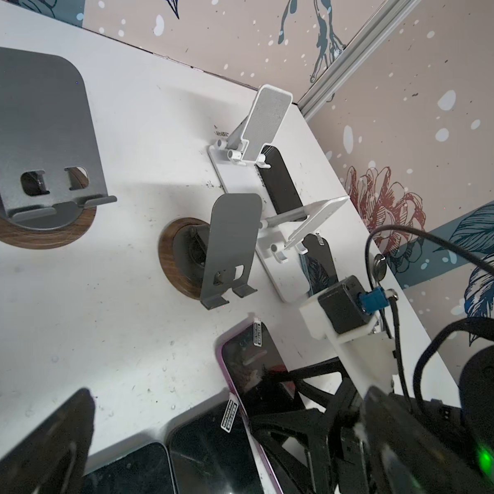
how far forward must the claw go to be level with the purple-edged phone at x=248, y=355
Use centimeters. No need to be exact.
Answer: 14 centimeters
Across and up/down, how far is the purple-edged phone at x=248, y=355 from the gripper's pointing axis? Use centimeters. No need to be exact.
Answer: 3 centimeters to the right, 14 centimeters down
